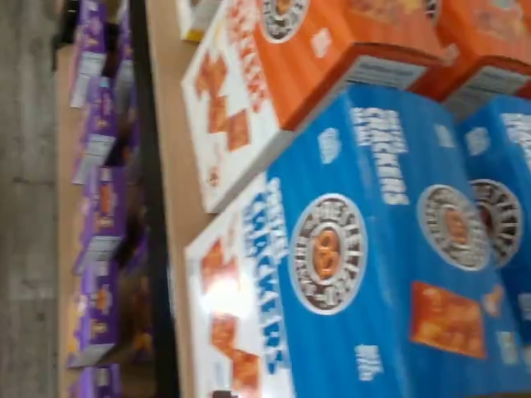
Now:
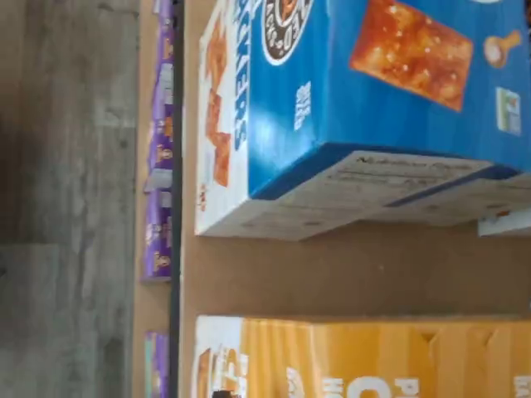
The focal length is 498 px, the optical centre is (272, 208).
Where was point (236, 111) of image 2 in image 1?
[264, 337]
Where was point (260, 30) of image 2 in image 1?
[290, 277]
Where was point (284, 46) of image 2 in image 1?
[329, 302]
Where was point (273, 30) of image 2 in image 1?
[309, 282]
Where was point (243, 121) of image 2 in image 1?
[279, 350]
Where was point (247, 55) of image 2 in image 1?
[275, 293]
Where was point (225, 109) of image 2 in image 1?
[244, 330]
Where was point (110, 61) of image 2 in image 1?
[26, 232]
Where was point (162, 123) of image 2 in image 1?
[94, 296]
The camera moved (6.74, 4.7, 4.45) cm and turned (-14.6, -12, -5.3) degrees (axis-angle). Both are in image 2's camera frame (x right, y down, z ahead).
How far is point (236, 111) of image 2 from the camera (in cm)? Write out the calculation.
In image 1: (264, 337)
Lens distortion: small
Without the rotation = (264, 337) rotated by (14.6, 12, 5.3) degrees = (363, 212)
Disparity in x = 363 - 236 = 127 px
Pixels from centre = 363 - 272 = 91 px
Depth = (focal length · move right - pixels from centre · move ahead) / disparity = (498 · 6.74 - 91 · 4.45) / 127 = (3356.52 - 404.95) / 127 = 2951.57 / 127 = 23.2 cm
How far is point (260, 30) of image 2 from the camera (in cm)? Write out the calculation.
In image 1: (290, 277)
Lens distortion: small
Without the rotation = (290, 277) rotated by (14.6, 12, 5.3) degrees = (396, 156)
Disparity in x = 396 - 260 = 136 px
Pixels from centre = 396 - 272 = 124 px
Depth = (focal length · move right - pixels from centre · move ahead) / disparity = (498 · 6.74 - 124 · 4.45) / 136 = (3356.52 - 551.8) / 136 = 2804.72 / 136 = 20.6 cm
